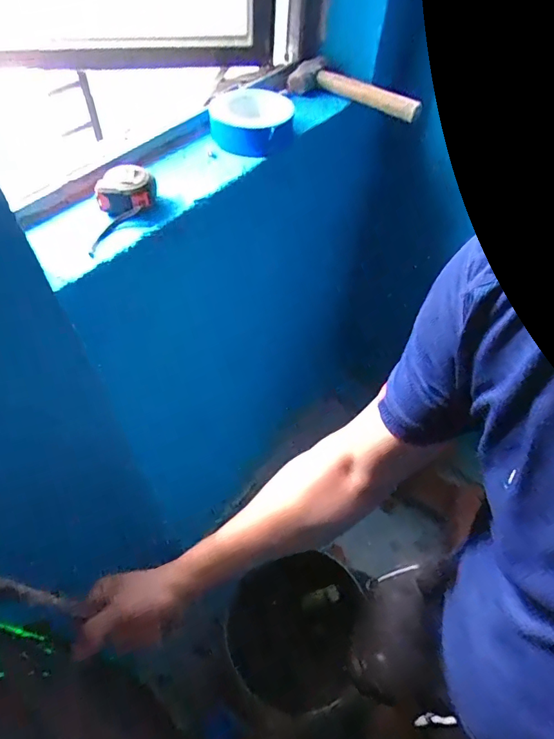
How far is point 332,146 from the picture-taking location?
0.860 m

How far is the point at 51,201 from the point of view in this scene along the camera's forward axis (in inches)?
22.98

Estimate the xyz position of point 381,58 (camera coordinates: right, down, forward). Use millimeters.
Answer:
(191, -571, 834)

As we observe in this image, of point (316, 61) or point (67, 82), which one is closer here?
point (316, 61)

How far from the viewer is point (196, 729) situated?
0.976 metres

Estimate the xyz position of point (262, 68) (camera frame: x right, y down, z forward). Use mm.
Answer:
(-28, -582, 879)

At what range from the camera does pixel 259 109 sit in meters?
0.783

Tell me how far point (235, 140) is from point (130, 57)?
1.097 ft

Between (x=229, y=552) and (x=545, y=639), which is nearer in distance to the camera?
(x=545, y=639)

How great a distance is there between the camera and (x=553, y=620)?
0.296m

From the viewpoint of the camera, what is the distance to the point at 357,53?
2.745 feet

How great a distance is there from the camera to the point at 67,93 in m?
1.218

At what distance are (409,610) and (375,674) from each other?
18.5 centimetres

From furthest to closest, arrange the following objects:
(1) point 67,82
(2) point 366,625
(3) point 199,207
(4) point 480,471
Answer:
(1) point 67,82 > (2) point 366,625 > (3) point 199,207 > (4) point 480,471

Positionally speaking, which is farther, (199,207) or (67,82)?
(67,82)

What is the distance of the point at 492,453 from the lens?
1.048ft

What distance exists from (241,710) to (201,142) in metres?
1.156

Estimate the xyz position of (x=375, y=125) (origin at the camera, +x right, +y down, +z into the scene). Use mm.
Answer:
(196, -484, 902)

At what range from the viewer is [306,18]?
0.858m

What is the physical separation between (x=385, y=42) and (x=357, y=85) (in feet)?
0.273

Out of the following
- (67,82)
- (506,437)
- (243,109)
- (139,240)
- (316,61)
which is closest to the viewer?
(506,437)

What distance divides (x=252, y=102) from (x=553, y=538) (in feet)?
2.546

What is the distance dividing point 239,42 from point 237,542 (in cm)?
87.5
